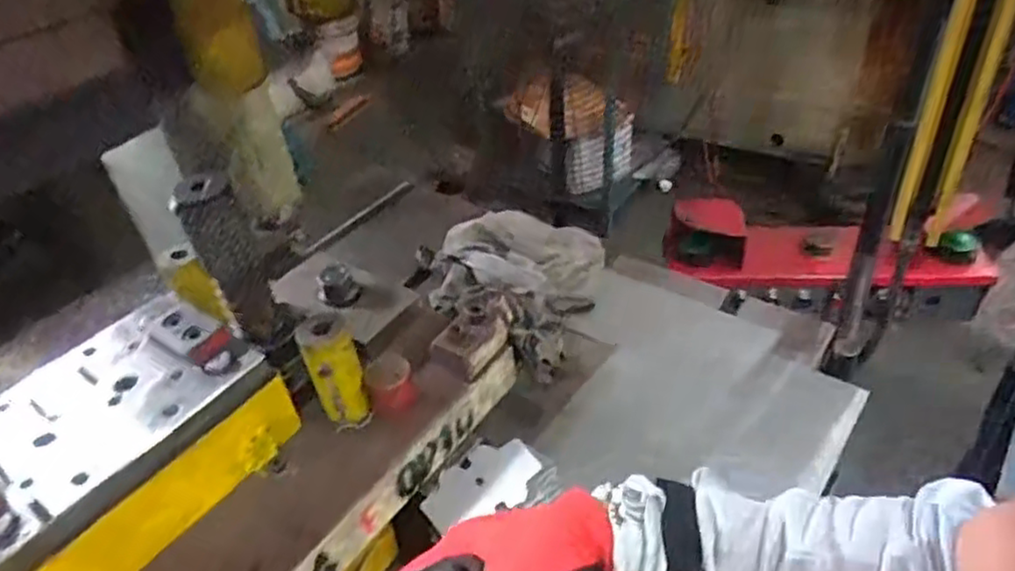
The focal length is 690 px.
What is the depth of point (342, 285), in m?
0.670
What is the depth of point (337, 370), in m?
0.556
